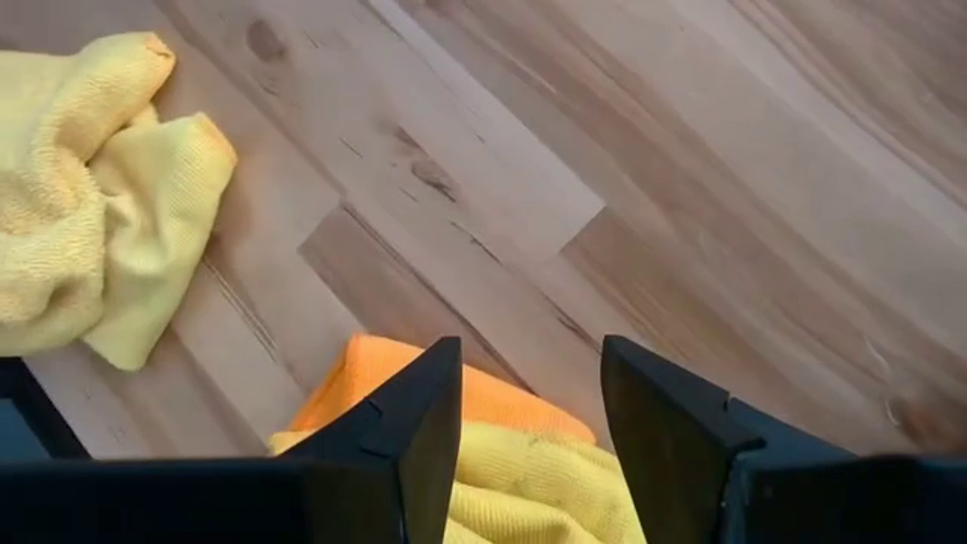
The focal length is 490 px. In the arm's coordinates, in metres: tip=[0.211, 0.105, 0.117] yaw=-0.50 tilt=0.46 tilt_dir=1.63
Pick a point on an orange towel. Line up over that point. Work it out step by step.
Orange towel: at (499, 405)
Where the gripper would land: (584, 319)
Offset right in the picture ≈ -0.037 m
Offset up in the picture ≈ -0.038 m
Picture right, in the arm's axes = (cos(yaw), sin(yaw)) = (cos(-0.50), sin(-0.50)) = (0.878, -0.479)
Picture up, in the arm's axes = (-sin(yaw), cos(yaw)) = (0.479, 0.878)
Move = offset right × picture right + offset up × picture up = -0.037 × (0.878, -0.479) + (-0.038) × (0.479, 0.878) = (-0.051, -0.016) m
Target = tip + move = (0.211, 0.105) + (-0.051, -0.016) = (0.160, 0.089) m
Length of the move = √((-0.051)² + (-0.016)²) = 0.053 m
Lined up already (within 0.02 m)? 0.053 ≥ 0.02, so no
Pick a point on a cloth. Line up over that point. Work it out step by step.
Cloth: at (115, 176)
Where the gripper would land: (584, 319)
Offset right in the picture ≈ -0.251 m
Offset up in the picture ≈ 0.075 m
Picture right, in the arm's axes = (cos(yaw), sin(yaw)) = (cos(-0.50), sin(-0.50)) = (0.878, -0.479)
Picture up, in the arm's axes = (-sin(yaw), cos(yaw)) = (0.479, 0.878)
Move = offset right × picture right + offset up × picture up = -0.251 × (0.878, -0.479) + 0.075 × (0.479, 0.878) = (-0.184, 0.186) m
Target = tip + move = (0.211, 0.105) + (-0.184, 0.186) = (0.027, 0.291) m
Length of the move = √((-0.184)² + 0.186²) = 0.262 m
Lined up already (within 0.02 m)? 0.262 ≥ 0.02, so no
